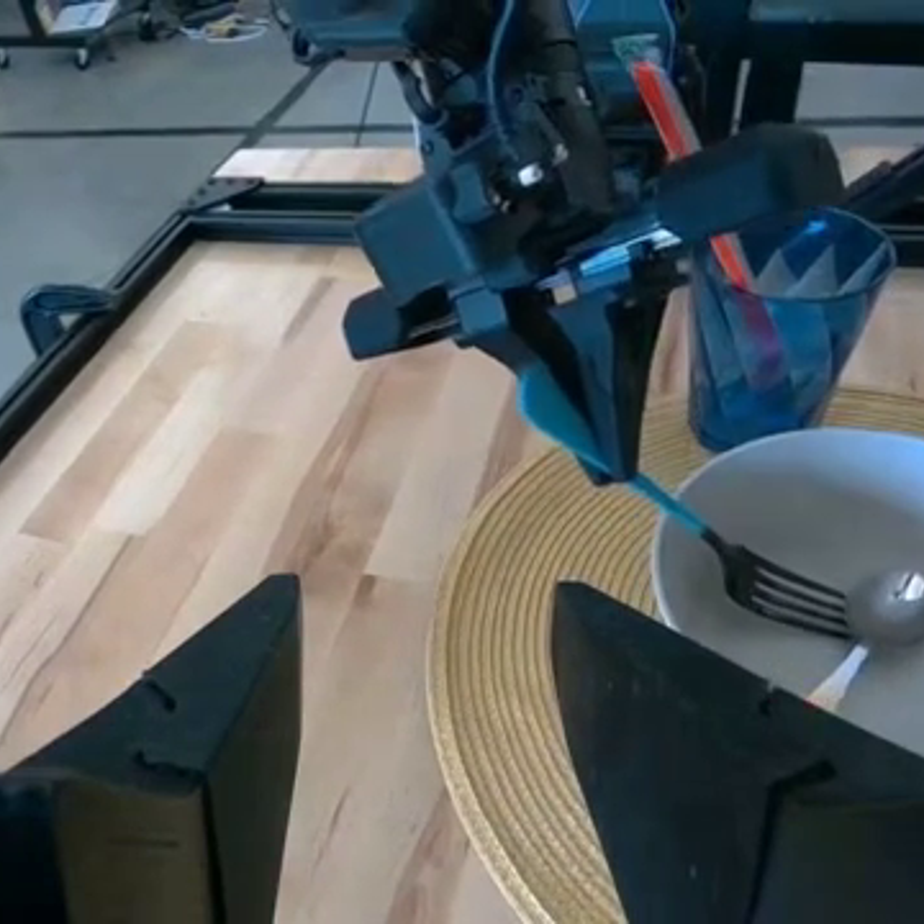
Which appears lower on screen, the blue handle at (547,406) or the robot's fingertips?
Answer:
the robot's fingertips
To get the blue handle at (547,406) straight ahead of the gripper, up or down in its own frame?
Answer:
down
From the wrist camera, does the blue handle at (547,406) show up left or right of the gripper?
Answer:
right
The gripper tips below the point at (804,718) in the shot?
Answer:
no
